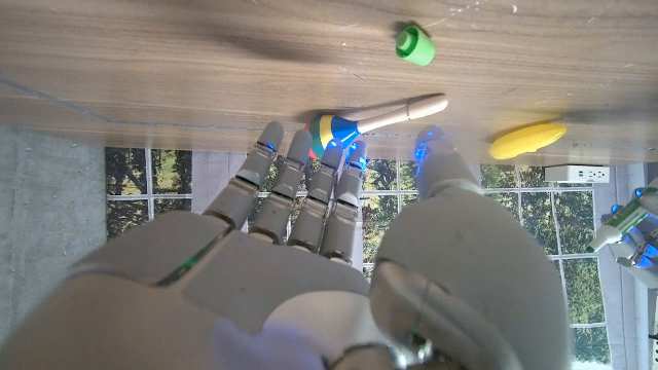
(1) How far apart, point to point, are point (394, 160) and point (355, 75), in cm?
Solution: 51.1
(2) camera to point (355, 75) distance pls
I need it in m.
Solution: 0.220
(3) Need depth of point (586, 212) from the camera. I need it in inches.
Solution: 29.8
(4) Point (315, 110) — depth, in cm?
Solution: 31.2
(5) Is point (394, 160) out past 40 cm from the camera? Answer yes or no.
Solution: yes
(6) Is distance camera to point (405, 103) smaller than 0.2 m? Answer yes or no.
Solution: no
